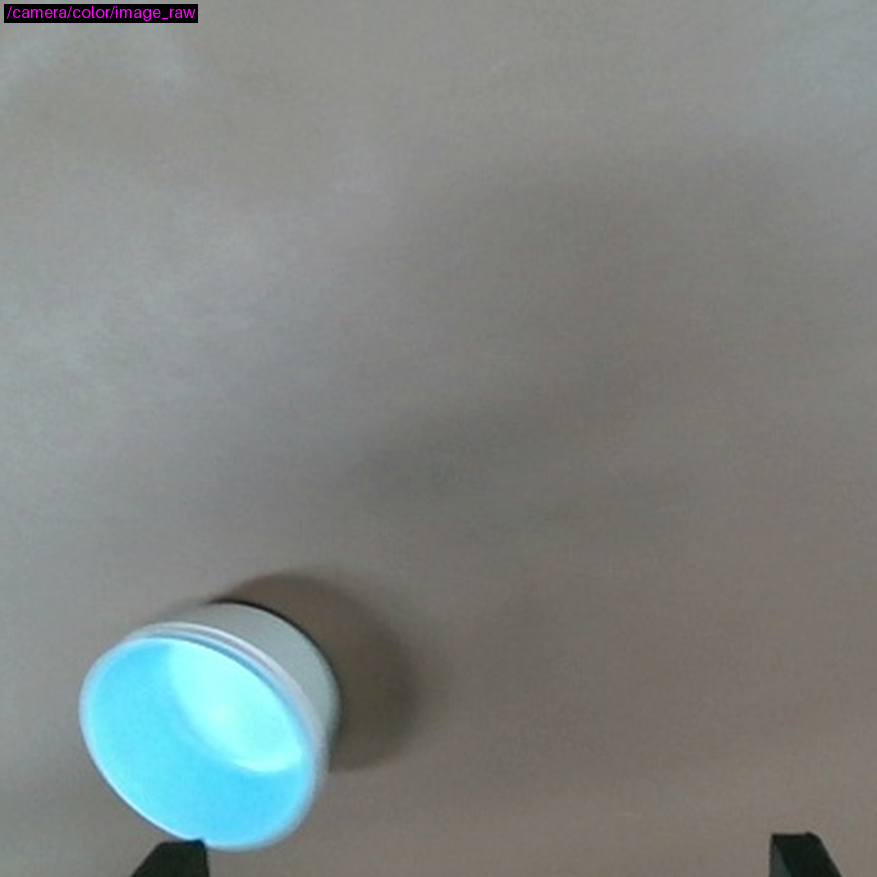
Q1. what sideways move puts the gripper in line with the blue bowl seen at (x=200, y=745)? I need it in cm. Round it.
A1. 18 cm to the left

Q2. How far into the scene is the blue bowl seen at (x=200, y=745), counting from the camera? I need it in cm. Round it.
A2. Approx. 51 cm

